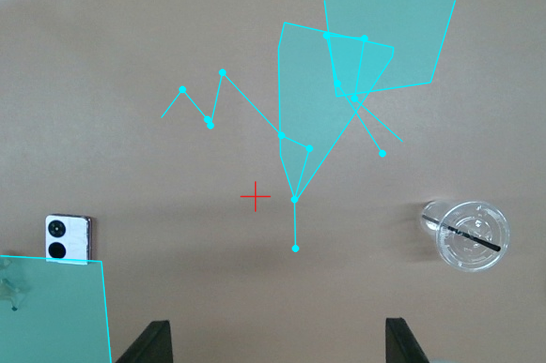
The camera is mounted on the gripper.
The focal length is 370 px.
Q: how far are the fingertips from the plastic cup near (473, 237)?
~40.0 cm.
